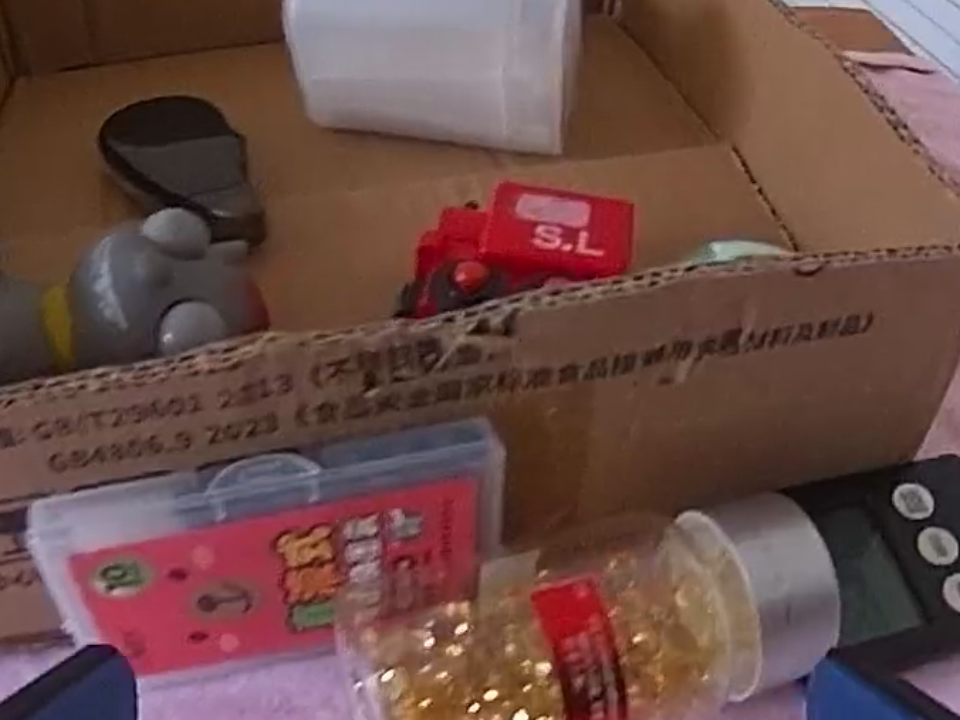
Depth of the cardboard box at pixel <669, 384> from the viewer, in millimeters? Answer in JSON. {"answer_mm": 206}
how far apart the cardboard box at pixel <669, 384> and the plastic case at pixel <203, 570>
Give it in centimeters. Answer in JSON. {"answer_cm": 9.6}
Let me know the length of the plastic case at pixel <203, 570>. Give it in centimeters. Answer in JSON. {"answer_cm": 8.7}
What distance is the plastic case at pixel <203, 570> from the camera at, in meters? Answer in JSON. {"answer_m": 0.191}
